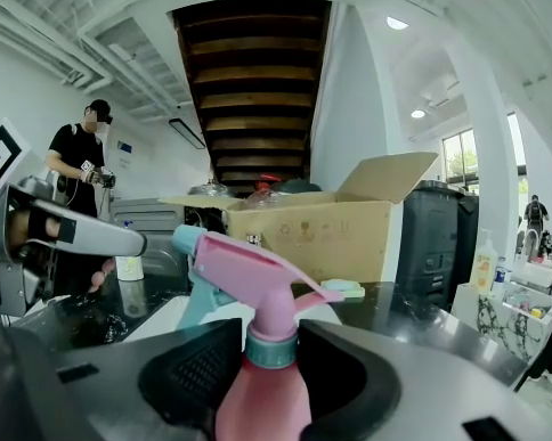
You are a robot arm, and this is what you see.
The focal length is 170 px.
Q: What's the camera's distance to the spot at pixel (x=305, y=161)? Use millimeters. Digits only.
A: 2188
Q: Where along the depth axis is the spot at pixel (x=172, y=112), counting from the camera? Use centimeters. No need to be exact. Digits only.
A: 203
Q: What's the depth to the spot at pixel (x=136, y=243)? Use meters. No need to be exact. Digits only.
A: 0.13
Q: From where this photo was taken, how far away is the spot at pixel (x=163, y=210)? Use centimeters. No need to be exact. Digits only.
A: 72
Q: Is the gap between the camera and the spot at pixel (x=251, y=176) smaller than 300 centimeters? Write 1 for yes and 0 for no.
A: 1
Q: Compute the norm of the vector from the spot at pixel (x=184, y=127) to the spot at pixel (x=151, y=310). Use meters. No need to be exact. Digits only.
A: 2.75
